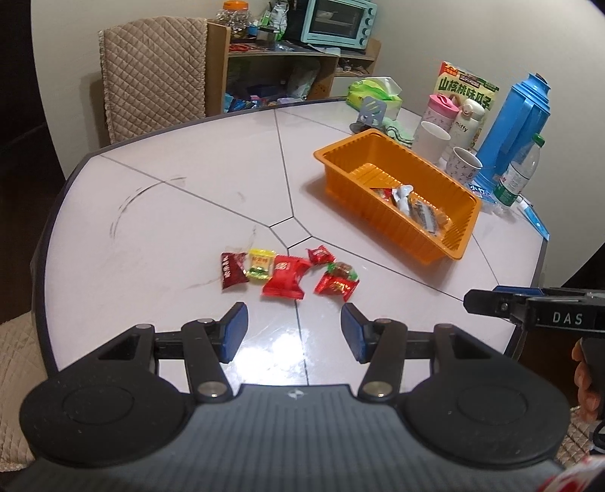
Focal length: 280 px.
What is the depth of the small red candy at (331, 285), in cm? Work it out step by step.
Physical size ≈ 4.6 cm
Endpoints: (318, 282), (353, 291)
Size in the image = √((353 − 318)² + (291 − 282)²) = 36 px
Depth = focal length × physical size ÷ size in the image = 280 × 4.6 ÷ 36 = 35.8 cm
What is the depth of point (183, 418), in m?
0.048
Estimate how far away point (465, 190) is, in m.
0.469
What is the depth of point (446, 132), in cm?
60.6
